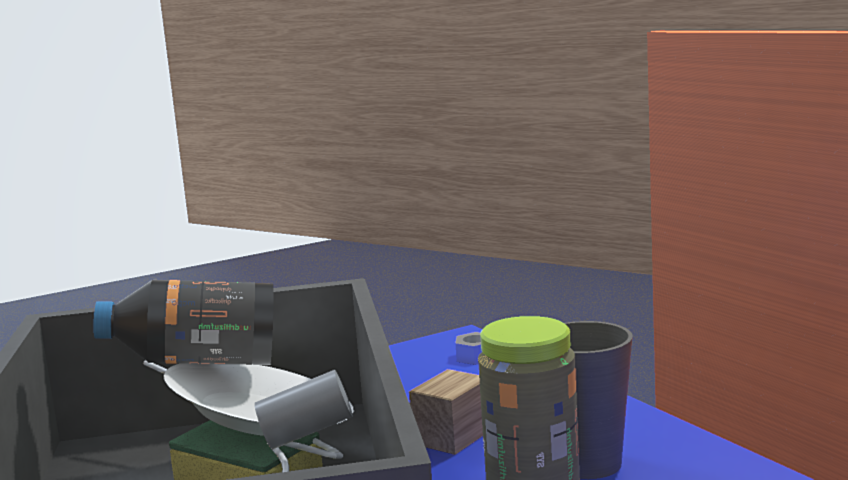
Prompt: Assess if the cylinder near (303, 409) is at a larger distance from the camera than point (355, 4). Return a boolean.
Response: false

Prompt: Quick check: how far is the sponge near (234, 454) from the cylinder near (303, 409)? In centimeters, please.
Response: 10.0 centimetres

Prompt: Give me the depth of the jar near (528, 400). In centimeters, please.
Response: 73.0 centimetres

Prompt: Can you estimate how far the block near (448, 411) is from the jar near (528, 400)? In centimeters, please.
Response: 15.0 centimetres

Prompt: distance camera the block near (448, 411)
In centimeters, please.
Response: 86.7 centimetres

